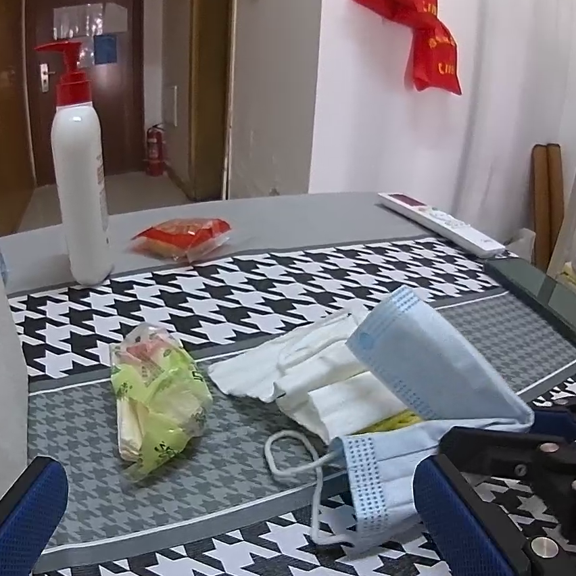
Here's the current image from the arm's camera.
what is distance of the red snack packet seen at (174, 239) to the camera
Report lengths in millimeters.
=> 360 millimeters
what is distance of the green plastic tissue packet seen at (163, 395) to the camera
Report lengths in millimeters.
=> 184 millimeters
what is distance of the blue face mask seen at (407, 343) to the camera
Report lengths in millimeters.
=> 173 millimeters
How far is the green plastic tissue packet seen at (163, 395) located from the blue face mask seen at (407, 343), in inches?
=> 4.4 inches
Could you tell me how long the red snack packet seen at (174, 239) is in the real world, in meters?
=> 0.091 meters
